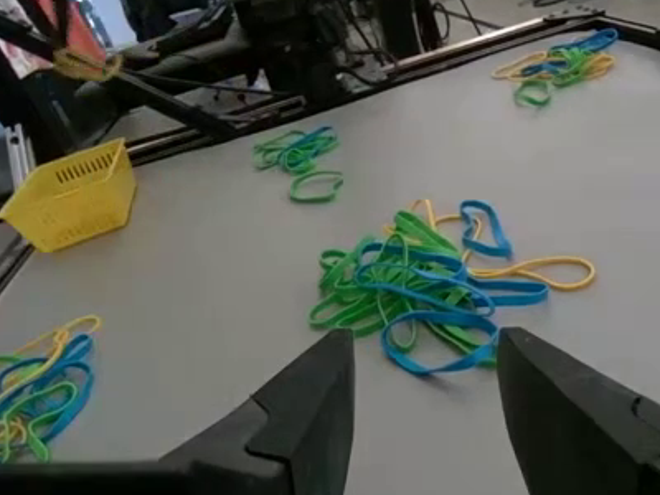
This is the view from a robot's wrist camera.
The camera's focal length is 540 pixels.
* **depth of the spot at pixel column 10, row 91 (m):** 0.652
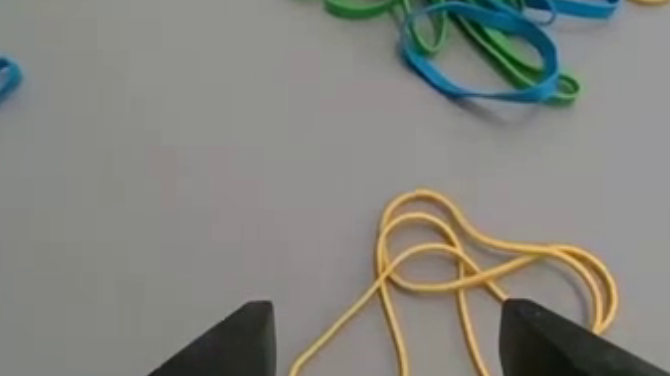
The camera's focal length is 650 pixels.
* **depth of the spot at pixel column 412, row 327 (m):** 0.215
